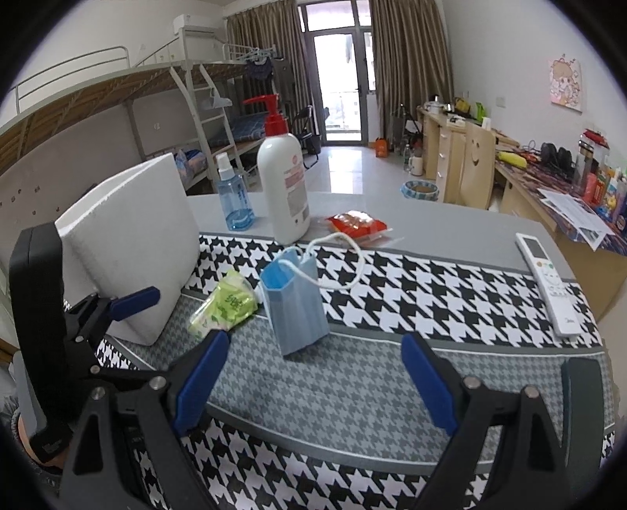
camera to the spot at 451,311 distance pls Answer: 0.218 m
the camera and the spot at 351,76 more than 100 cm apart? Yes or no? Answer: yes
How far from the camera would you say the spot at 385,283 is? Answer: 0.259 m
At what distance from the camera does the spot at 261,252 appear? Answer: 0.328 m
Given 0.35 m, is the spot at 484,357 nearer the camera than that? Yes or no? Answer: yes
